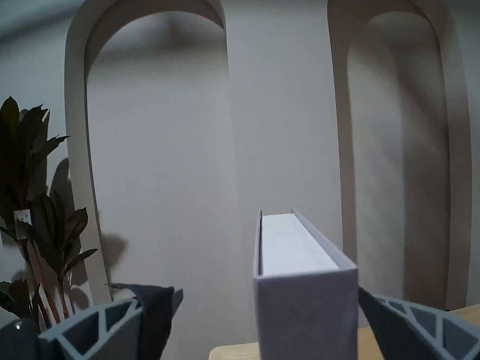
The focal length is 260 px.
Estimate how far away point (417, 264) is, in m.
1.585
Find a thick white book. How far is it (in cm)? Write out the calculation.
Pixel: (306, 280)
Edge pixels: (259, 349), (356, 349)
Span in pixels = 356 - 259 = 97 px
Real span ≈ 2.9 cm
Distance from the camera = focal length * real span / span in pixels = 260 * 2.9 / 97 = 7.8 cm
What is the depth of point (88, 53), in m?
1.241
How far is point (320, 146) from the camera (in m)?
1.247
